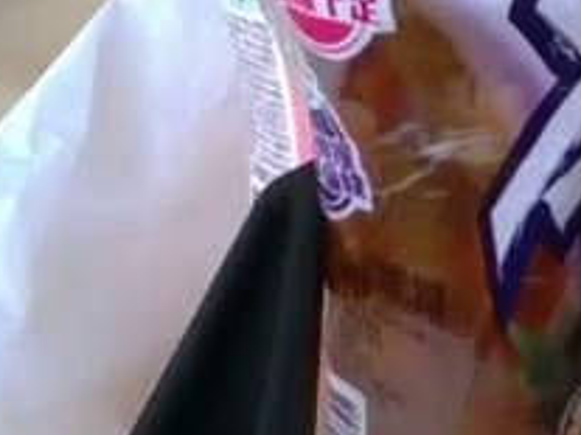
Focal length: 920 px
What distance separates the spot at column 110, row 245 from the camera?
~20.9 centimeters
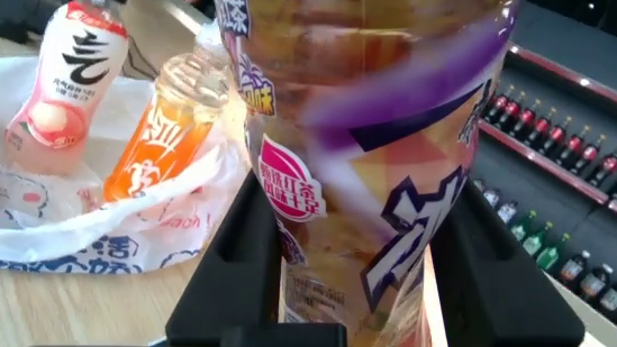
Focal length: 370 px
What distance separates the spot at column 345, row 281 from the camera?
~9.0 centimeters
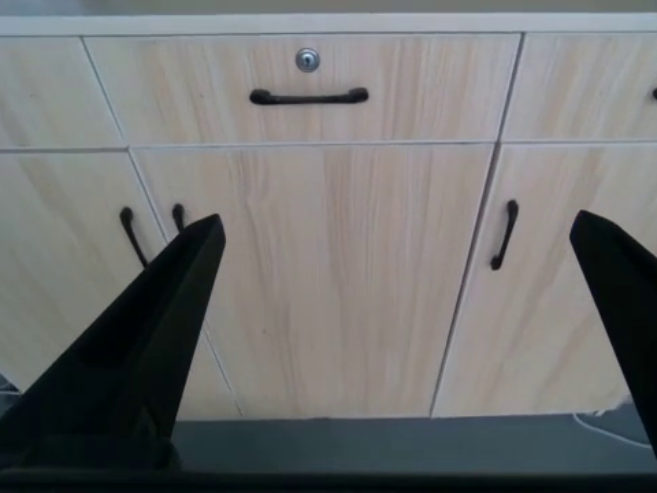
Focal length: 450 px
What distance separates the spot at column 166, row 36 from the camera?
~45.6 centimeters
